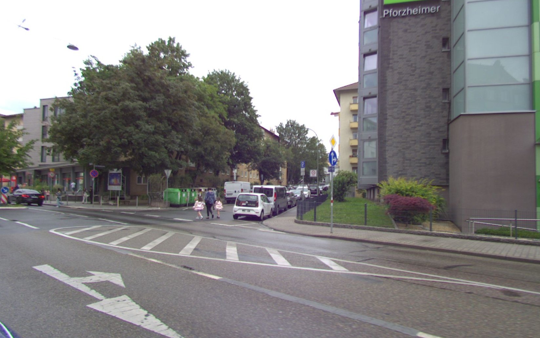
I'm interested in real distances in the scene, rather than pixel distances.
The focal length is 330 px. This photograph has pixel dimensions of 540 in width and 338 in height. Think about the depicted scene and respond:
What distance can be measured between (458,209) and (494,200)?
1.52 metres

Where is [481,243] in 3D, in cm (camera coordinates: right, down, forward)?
(657, 225, 1004)

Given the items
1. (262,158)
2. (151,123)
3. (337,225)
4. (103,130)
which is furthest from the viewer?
(262,158)

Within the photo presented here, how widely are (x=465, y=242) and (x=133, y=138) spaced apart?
23207mm

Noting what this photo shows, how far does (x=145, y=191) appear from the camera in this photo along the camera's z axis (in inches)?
1807

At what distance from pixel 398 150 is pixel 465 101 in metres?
3.79

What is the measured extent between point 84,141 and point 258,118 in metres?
31.3

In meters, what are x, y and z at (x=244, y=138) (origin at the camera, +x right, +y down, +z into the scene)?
(-4.23, -4.79, 54.26)

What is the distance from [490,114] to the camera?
1467 centimetres

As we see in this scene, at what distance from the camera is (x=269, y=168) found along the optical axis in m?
63.4

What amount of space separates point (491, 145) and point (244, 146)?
4058 centimetres

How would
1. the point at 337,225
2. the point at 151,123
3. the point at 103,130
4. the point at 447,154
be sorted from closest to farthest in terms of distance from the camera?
the point at 337,225 < the point at 447,154 < the point at 151,123 < the point at 103,130

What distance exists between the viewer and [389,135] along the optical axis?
694 inches

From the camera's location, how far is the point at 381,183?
57.5 feet

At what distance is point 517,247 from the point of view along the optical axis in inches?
366

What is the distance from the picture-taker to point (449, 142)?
16.8 meters

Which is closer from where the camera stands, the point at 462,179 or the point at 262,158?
the point at 462,179

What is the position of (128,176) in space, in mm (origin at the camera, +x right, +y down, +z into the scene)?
(-20140, 976, 46729)

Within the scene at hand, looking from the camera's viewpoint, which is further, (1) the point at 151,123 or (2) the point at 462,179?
(1) the point at 151,123

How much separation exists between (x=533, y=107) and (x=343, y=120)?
42714mm

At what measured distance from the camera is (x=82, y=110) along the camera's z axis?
30.9m

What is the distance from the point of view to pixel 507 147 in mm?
14440

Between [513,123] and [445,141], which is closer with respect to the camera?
[513,123]
